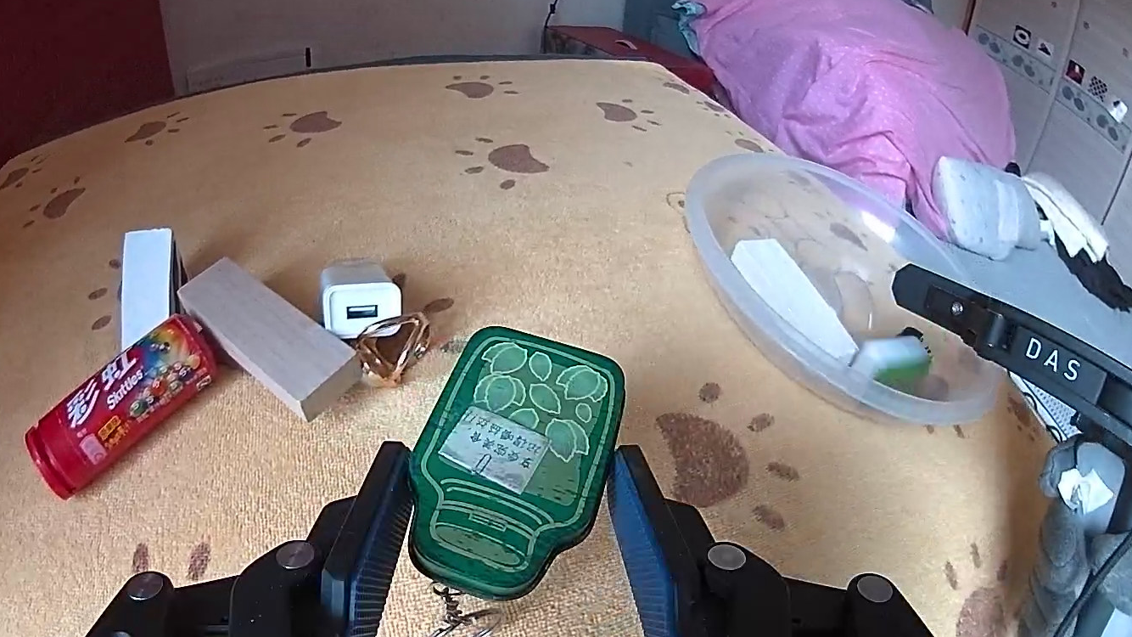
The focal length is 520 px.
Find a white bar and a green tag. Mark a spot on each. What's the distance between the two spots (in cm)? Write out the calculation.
White bar: pixel (147, 284), depth: about 20.0 cm
Green tag: pixel (518, 458), depth: about 11.1 cm
Gap across the image: about 17.5 cm
Depth gap = 20.0 - 11.1 = 8.9 cm
Total distance = sqrt(gap across the image^2 + depth gap^2) = sqrt(17.5^2 + 8.9^2) = 19.6 cm
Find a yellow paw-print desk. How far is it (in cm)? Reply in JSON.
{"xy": [423, 169], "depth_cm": 32.4}
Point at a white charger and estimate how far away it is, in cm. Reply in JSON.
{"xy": [361, 301], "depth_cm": 19.2}
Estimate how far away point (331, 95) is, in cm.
40.9
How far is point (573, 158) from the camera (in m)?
0.352
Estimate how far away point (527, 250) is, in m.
0.273
